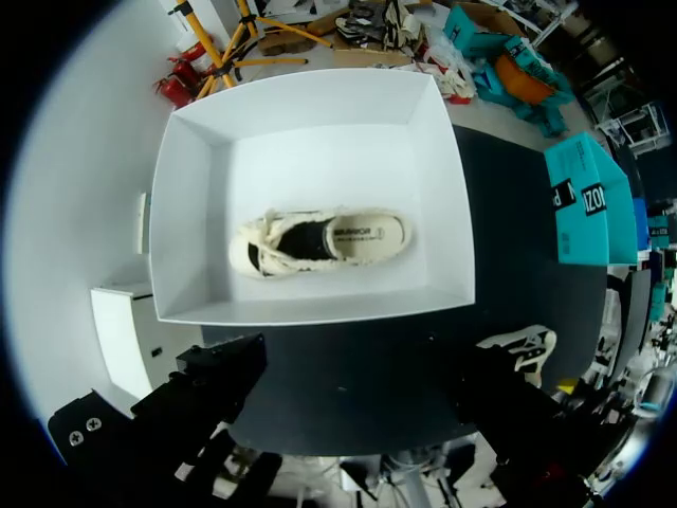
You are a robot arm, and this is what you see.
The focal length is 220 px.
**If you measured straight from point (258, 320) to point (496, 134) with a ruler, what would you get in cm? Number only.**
170.0

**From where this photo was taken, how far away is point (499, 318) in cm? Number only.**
34.8

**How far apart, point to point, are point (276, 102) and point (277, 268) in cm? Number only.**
23.9

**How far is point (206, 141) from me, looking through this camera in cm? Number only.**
30.9

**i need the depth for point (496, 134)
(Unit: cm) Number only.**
109.2

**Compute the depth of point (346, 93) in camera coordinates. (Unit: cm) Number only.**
25.2

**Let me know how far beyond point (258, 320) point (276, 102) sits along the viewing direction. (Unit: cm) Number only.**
3.5

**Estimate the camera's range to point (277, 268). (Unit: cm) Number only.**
26.8

